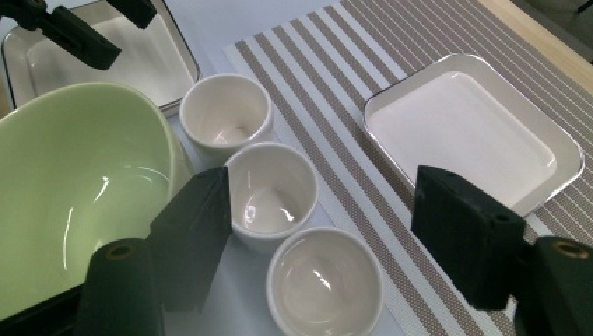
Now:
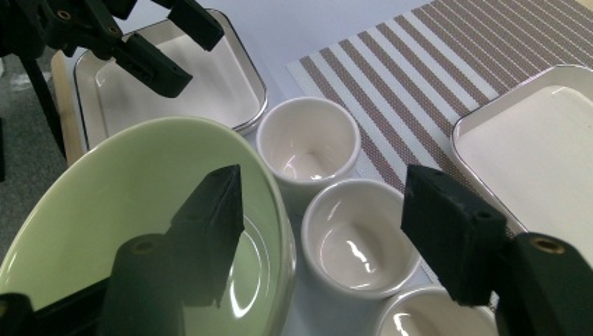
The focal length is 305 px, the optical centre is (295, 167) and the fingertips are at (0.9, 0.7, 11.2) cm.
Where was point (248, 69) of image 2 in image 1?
[182, 49]
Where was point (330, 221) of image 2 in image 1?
[251, 187]
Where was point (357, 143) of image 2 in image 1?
[268, 111]
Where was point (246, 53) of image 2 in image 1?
[181, 34]
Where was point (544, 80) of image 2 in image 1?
[445, 66]
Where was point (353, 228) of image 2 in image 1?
[273, 193]
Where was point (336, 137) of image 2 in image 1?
[256, 110]
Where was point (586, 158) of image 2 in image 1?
[473, 132]
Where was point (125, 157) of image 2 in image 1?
[46, 120]
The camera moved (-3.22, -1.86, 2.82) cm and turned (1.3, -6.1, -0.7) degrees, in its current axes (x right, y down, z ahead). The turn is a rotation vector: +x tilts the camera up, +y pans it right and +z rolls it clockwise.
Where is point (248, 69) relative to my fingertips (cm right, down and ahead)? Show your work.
In image 1: (182, 49)
Lens distortion: small
Without the rotation = (182, 49) rotated by (-1.3, 6.1, 0.7) degrees = (220, 59)
Shift in x = 220 - 248 = -28 px
Pixels from centre = 220 - 295 = -75 px
Depth = (focal length * move right - pixels from centre * move ahead) / shift = (305 * (-3.22) - (-75) * 2.82) / (-28) = (-982.1 - (-211.5)) / (-28) = -770.6 / (-28) = 27.5 cm
Right of the camera = (x - centre x) * depth / focal length = (248 - 295) * 27.5 / 305 = -4.2 cm
Down from the camera = (y - centre y) * depth / focal length = (69 - 167) * 27.5 / 305 = -8.8 cm
From the fingertips = (right, down, depth) - fingertips = (-4.2, -8.8, 27.5) - (0.9, 0.7, 11.2) = (-5.1, -9.5, 16.3) cm
Would closing now pinch that exact spot? no
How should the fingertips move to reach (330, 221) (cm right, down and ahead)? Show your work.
In image 1: (251, 187)
Lens distortion: small
Without the rotation = (251, 187) rotated by (-1.3, 6.1, 0.7) degrees = (283, 193)
Shift in x = 283 - 330 = -47 px
Pixels from centre = 283 - 295 = -12 px
Depth = (focal length * move right - pixels from centre * move ahead) / shift = (305 * (-3.22) - (-12) * 2.82) / (-47) = (-982.1 - (-33.84)) / (-47) = -948.26 / (-47) = 20.2 cm
Right of the camera = (x - centre x) * depth / focal length = (330 - 295) * 20.2 / 305 = 2.3 cm
Down from the camera = (y - centre y) * depth / focal length = (221 - 167) * 20.2 / 305 = 3.6 cm
From the fingertips = (right, down, depth) - fingertips = (2.3, 3.6, 20.2) - (0.9, 0.7, 11.2) = (1.4, 2.9, 9.0) cm
Would closing now pinch that exact spot? no
